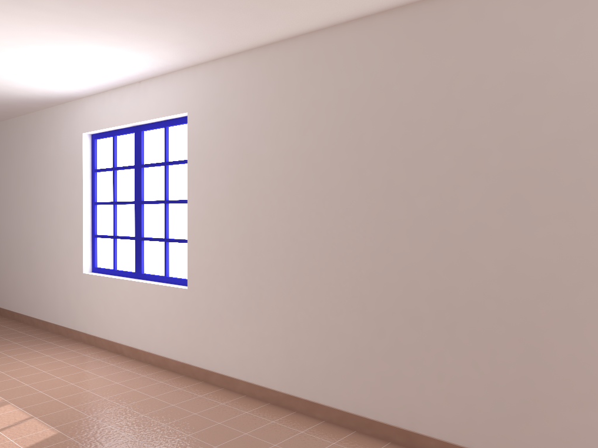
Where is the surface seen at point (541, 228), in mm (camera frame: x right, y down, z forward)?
(1155, 24, 2485)

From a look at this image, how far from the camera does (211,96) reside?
4.03 meters

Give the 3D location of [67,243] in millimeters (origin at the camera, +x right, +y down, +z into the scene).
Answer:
(-2474, 204, 5570)

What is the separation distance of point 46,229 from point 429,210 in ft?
15.4

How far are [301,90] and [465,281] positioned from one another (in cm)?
162

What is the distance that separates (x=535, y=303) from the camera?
2507 mm

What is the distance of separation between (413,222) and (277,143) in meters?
1.17

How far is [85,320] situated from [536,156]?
4.56 m

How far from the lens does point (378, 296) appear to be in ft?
10.1

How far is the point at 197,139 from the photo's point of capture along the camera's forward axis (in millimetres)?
4136

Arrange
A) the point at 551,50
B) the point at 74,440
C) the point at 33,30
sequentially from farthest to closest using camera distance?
1. the point at 33,30
2. the point at 74,440
3. the point at 551,50

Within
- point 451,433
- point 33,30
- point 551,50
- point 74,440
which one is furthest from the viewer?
point 33,30

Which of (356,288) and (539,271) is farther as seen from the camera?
(356,288)

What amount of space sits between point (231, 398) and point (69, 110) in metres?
3.59

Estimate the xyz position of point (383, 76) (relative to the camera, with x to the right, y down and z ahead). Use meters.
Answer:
(0.49, -0.86, 3.04)

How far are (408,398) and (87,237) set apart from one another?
3808 millimetres

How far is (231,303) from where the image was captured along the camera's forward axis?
3.90m

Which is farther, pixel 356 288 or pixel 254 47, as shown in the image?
pixel 254 47

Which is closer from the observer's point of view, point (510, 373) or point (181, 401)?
point (510, 373)

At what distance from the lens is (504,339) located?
2.60 meters

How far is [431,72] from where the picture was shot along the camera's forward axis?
9.32 feet

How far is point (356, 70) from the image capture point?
3158 millimetres

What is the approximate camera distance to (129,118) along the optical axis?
477cm
